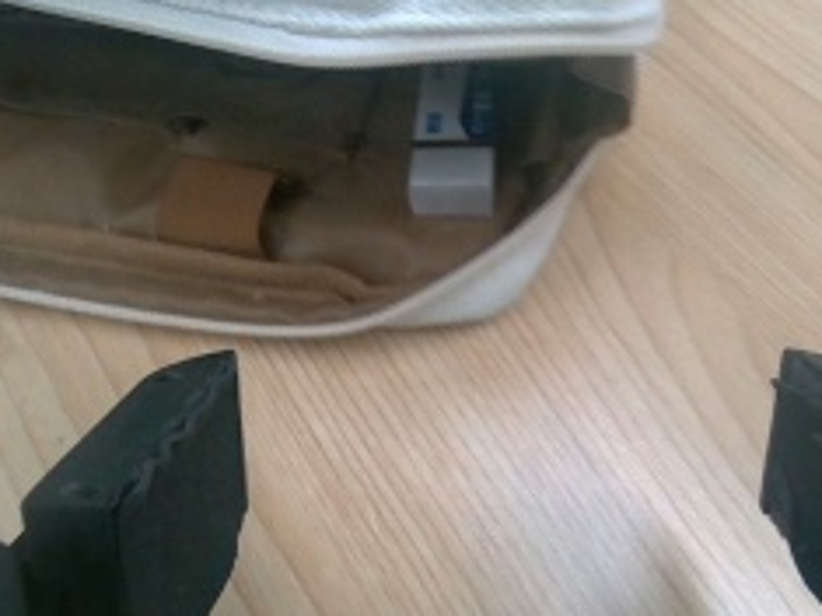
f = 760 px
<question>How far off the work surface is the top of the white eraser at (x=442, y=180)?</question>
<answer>1.8 centimetres</answer>
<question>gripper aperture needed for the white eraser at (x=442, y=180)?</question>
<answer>1.7 centimetres</answer>
